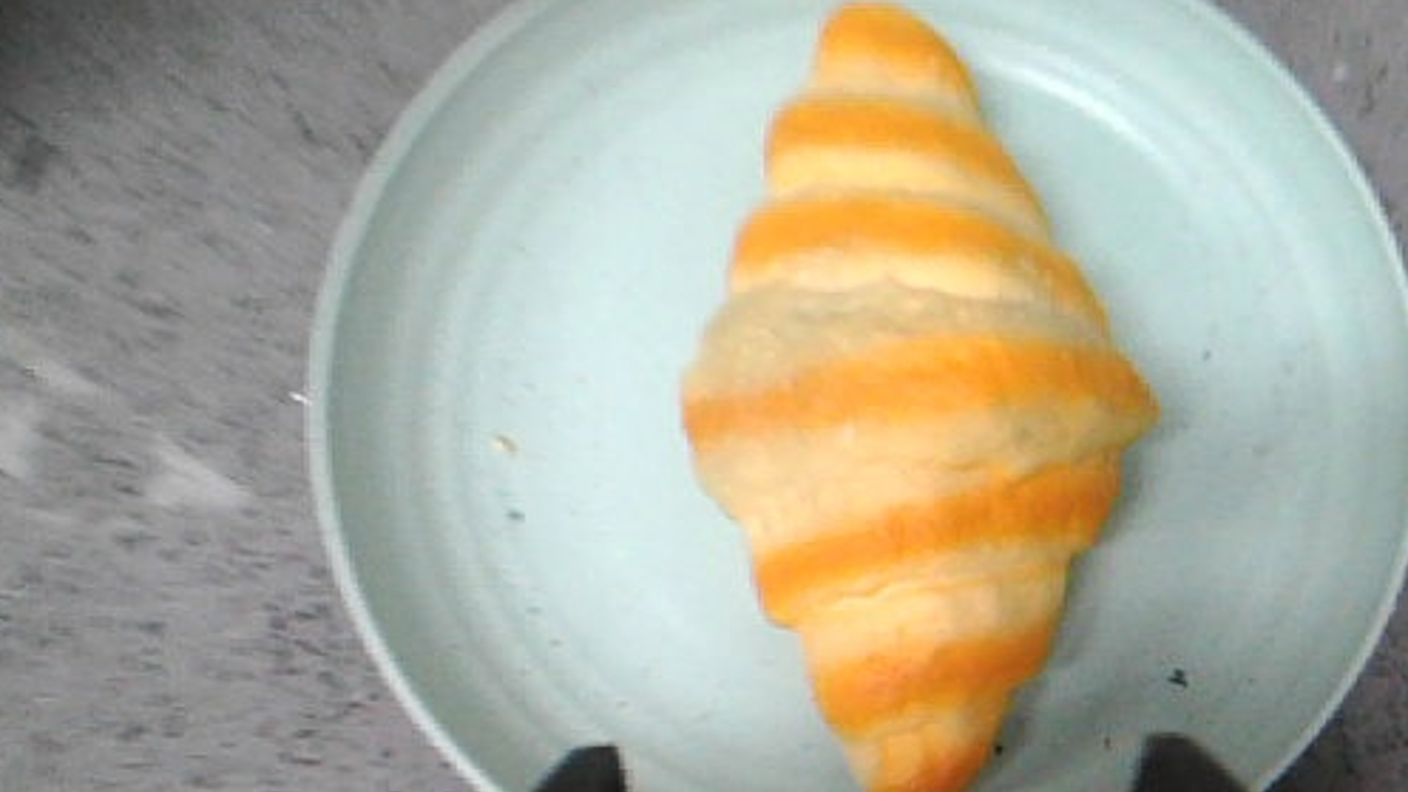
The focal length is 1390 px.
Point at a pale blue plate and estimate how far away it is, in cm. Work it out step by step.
Location: (543, 580)
Edge pixels: (413, 711), (1316, 109)
Size in pixels = √((1316 − 413)² + (711 − 109)²) = 1085 px
True size ≈ 20.3 cm
Distance = focal length × true size / size in pixels = 1390 × 20.3 / 1085 = 26.0 cm
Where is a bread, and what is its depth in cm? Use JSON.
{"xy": [909, 396], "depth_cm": 22.7}
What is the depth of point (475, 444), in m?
0.269
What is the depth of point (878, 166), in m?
0.255
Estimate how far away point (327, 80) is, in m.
0.294
